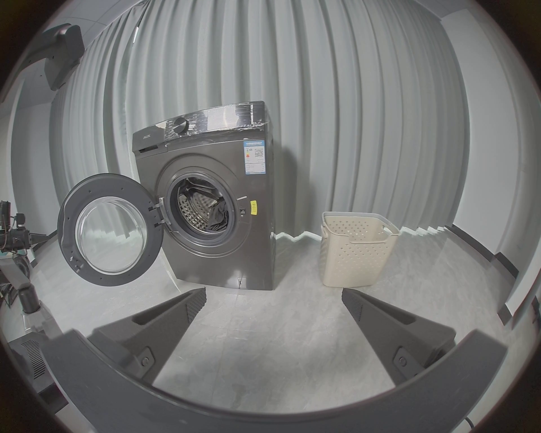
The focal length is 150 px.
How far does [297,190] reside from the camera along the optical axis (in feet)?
3.409

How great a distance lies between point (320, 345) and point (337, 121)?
1262mm

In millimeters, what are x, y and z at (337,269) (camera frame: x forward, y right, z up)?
(668, 330, -269)

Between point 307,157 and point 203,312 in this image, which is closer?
point 203,312

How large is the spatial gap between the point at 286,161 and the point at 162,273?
1.167 m

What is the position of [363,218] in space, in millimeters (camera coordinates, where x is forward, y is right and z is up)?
(784, 554, -13)

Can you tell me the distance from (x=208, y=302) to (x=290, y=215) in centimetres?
81.6

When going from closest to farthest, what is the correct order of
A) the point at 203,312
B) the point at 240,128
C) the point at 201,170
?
the point at 240,128
the point at 201,170
the point at 203,312

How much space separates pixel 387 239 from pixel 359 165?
635 mm

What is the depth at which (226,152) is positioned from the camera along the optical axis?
1.501 ft

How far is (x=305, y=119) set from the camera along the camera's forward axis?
2.830ft

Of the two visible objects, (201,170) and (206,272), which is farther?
(206,272)

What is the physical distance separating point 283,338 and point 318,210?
2.966ft

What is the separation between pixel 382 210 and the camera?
107.3 cm

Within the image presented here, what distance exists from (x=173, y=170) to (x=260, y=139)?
362 mm

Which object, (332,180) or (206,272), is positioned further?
(332,180)

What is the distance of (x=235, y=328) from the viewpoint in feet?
1.770

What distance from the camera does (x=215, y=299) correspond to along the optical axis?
67.9 cm

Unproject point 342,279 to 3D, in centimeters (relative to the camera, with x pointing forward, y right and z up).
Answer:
(68.8, 37.5, -33.4)

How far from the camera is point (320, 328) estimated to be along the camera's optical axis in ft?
1.710

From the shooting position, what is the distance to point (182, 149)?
45.5 centimetres

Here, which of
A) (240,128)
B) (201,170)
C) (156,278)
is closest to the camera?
(240,128)

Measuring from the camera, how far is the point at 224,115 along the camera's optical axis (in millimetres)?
406
